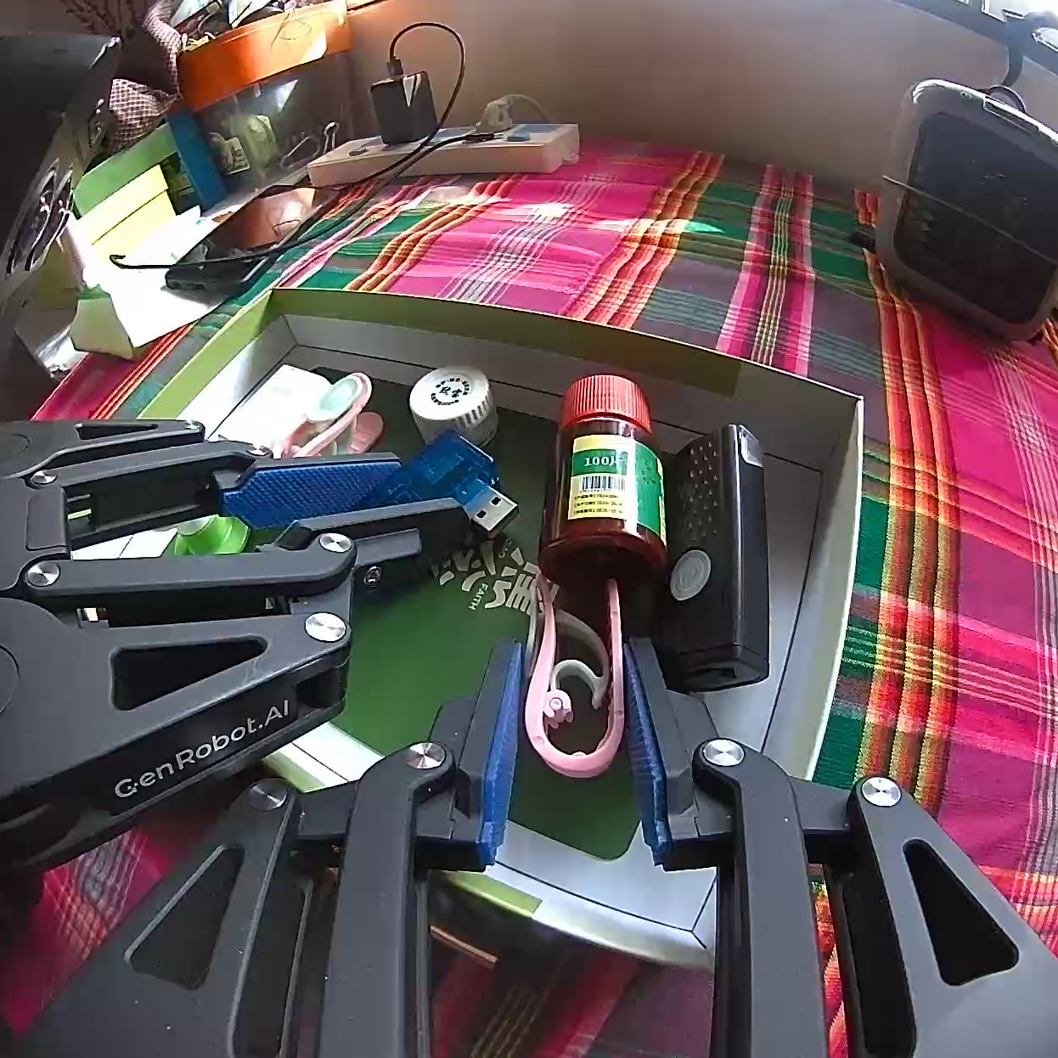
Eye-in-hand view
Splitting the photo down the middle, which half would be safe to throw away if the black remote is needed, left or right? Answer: Left
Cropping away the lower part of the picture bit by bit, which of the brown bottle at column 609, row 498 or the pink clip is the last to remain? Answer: The brown bottle
